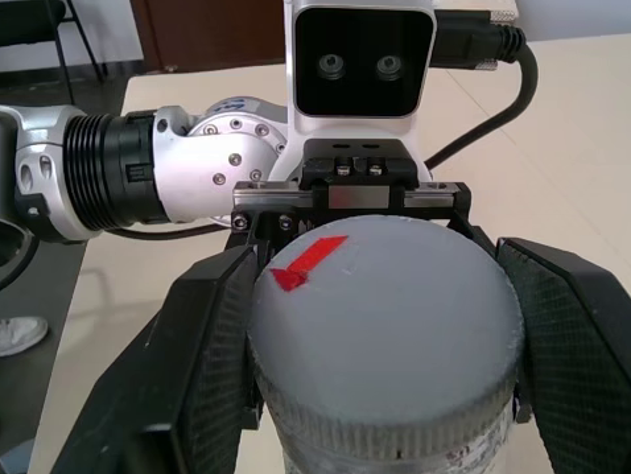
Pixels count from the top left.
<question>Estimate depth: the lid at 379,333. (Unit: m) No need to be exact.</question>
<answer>~0.08 m.</answer>
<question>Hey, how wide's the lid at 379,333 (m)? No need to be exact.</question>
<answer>~0.04 m.</answer>
